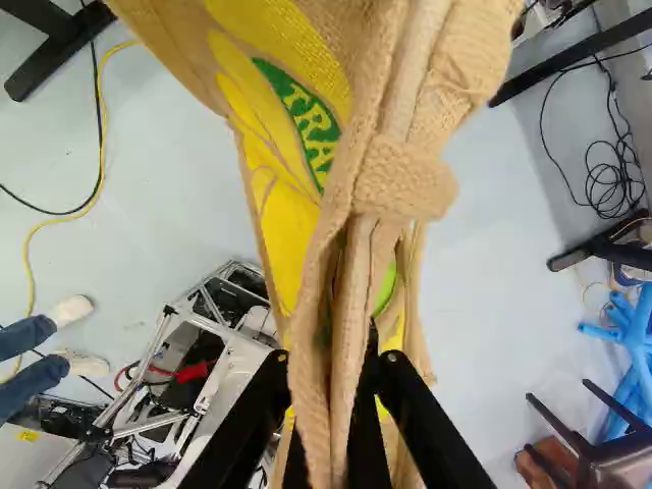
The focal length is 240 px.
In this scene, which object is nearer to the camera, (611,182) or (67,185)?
(67,185)

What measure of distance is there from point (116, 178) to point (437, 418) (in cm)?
143.3

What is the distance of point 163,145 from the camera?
1026 mm

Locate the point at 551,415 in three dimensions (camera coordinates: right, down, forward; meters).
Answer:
(1.174, 0.878, 1.288)

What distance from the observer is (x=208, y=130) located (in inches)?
40.30

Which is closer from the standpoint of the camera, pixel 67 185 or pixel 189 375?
pixel 189 375

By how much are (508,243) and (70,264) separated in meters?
2.128

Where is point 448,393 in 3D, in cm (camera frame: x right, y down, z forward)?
(65.8, 81.5, 141.0)

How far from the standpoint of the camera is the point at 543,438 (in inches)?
60.99

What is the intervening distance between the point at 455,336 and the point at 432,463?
1437 mm

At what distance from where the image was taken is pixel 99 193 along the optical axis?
1055 mm

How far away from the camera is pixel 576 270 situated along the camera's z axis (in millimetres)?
1277

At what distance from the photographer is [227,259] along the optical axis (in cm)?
115.4

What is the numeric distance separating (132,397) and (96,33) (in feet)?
4.423

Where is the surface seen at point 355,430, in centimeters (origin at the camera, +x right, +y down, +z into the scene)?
(0.7, 6.7, 9.1)

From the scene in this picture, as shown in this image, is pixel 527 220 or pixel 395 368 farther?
pixel 527 220

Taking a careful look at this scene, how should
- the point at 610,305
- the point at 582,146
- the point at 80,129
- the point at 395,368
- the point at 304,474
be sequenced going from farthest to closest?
1. the point at 610,305
2. the point at 582,146
3. the point at 80,129
4. the point at 395,368
5. the point at 304,474

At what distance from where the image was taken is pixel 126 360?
123.6 centimetres

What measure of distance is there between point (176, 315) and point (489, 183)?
1.336 m

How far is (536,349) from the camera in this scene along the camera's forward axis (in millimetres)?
1379

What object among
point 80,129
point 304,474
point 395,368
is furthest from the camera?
point 80,129

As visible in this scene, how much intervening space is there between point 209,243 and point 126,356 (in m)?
0.763

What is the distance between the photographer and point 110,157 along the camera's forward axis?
3.357 feet
